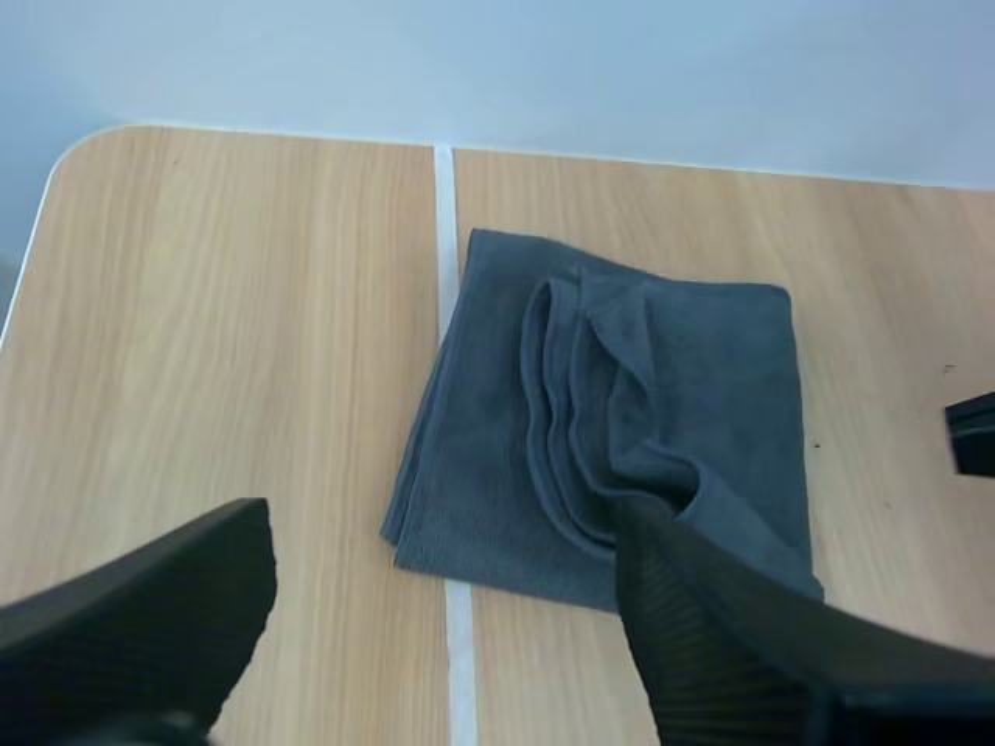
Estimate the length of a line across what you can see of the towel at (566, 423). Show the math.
True size ≈ 21.1 cm
Edge pixels: (424, 393), (804, 473)
Apparent size = √((804 − 424)² + (473 − 393)²) = 388 px
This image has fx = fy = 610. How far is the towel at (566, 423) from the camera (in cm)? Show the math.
Depth = focal length × true size ÷ apparent size = 610 × 21.1 ÷ 388 = 33.2 cm
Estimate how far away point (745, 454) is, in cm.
32.8
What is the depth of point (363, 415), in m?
0.305
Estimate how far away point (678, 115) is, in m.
0.370
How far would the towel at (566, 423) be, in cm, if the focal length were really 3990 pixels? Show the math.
Depth = focal length × true size ÷ apparent size = 3990 × 21.1 ÷ 388 = 217.0 cm
